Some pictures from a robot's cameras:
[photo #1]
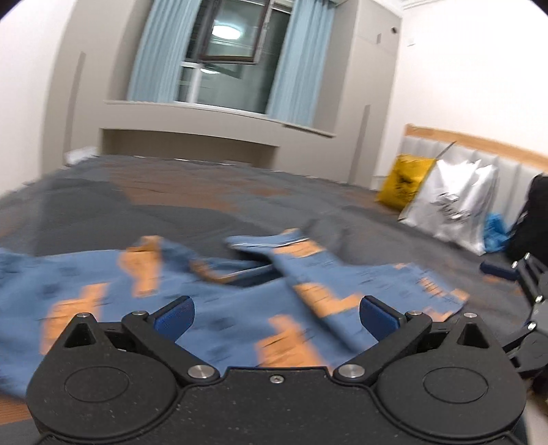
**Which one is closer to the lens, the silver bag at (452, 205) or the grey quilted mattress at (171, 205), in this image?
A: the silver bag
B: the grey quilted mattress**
B: the grey quilted mattress

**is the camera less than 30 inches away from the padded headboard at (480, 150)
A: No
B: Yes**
A: No

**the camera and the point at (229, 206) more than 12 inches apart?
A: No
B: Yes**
B: Yes

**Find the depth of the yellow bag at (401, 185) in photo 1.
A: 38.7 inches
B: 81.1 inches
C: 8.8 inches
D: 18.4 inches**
A: 38.7 inches

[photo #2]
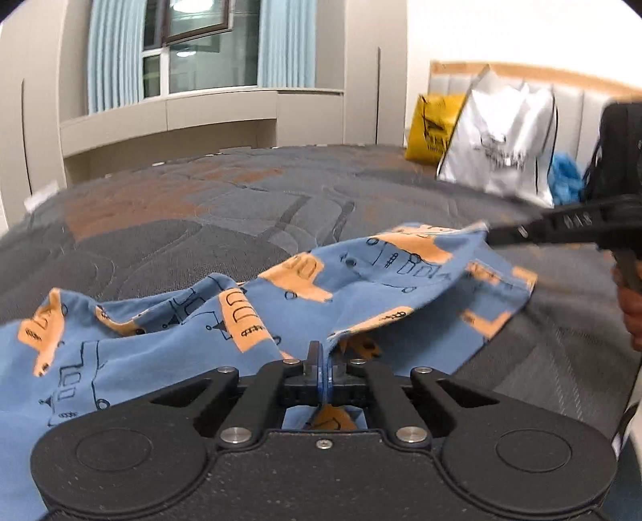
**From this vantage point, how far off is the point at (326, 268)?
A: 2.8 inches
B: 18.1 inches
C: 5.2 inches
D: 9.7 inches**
D: 9.7 inches

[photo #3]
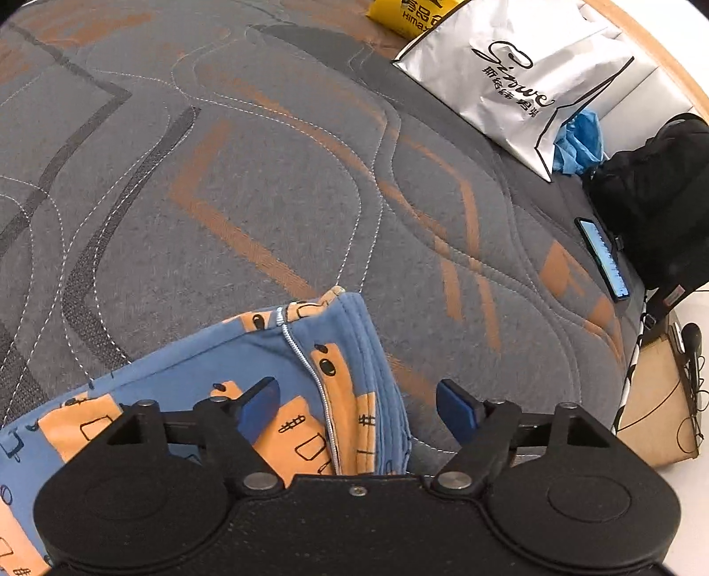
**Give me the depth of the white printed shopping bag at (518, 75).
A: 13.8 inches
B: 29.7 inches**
A: 13.8 inches

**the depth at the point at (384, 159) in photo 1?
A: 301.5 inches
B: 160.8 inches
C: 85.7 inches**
C: 85.7 inches

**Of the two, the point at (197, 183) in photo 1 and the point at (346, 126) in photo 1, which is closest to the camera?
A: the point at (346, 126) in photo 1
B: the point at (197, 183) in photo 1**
B: the point at (197, 183) in photo 1

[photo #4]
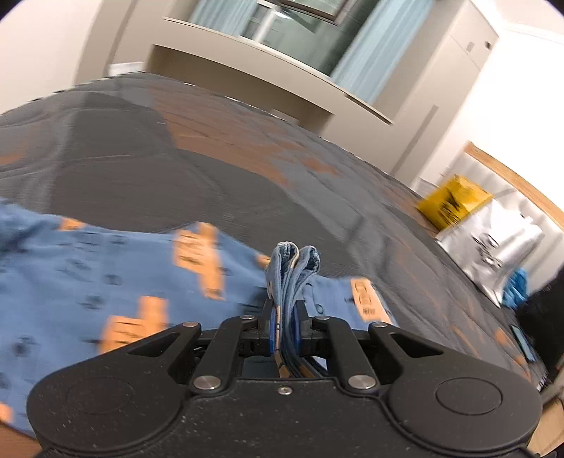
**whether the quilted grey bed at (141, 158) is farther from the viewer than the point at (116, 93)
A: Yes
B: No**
B: No

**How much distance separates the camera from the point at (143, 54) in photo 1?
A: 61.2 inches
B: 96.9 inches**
A: 61.2 inches

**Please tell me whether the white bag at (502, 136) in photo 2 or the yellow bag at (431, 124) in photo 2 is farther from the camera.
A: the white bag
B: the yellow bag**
B: the yellow bag

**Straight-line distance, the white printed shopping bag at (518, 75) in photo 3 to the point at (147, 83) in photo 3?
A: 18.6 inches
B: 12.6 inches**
A: 18.6 inches

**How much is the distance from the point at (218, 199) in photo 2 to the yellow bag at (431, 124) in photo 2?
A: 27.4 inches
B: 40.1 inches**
A: 27.4 inches

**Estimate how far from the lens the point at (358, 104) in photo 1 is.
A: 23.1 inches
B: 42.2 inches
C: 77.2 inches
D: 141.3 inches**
C: 77.2 inches

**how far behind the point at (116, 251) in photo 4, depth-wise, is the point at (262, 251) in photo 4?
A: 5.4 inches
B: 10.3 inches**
A: 5.4 inches

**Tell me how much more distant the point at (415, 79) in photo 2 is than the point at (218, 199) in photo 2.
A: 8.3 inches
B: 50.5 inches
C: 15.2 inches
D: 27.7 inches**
B: 50.5 inches

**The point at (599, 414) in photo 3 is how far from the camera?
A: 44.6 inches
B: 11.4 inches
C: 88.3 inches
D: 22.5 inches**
B: 11.4 inches

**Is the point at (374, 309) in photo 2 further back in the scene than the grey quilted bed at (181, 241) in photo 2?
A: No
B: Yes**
A: No

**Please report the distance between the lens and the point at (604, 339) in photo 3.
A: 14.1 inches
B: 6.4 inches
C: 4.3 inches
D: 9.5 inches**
A: 14.1 inches

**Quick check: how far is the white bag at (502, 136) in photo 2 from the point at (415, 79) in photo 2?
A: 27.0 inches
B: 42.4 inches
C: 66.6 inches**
C: 66.6 inches

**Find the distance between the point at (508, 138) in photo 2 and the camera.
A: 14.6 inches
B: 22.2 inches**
B: 22.2 inches

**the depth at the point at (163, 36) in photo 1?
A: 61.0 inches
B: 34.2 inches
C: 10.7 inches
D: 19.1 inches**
A: 61.0 inches

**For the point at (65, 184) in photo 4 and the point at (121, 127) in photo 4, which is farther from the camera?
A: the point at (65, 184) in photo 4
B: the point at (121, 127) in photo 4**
B: the point at (121, 127) in photo 4

